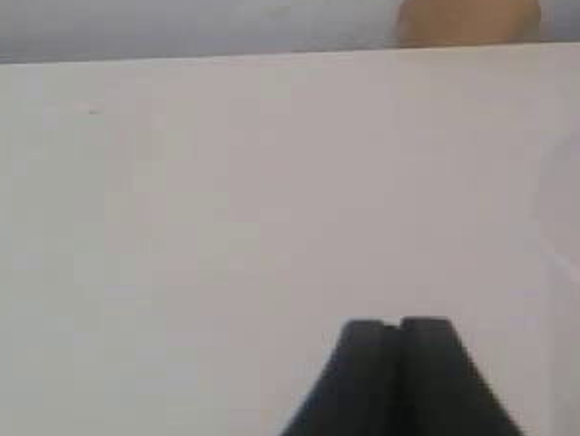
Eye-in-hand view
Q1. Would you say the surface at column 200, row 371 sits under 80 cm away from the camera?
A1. yes

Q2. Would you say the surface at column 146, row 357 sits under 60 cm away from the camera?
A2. yes

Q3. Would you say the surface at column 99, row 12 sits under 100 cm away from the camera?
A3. yes

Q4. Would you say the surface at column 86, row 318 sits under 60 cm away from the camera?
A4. yes

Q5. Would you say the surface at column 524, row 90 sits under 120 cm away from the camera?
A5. yes

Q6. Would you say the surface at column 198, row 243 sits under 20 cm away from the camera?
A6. no

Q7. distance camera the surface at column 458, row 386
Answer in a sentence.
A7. That's 9.9 cm.

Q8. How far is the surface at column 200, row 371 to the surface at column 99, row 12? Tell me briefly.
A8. About 37.8 cm.

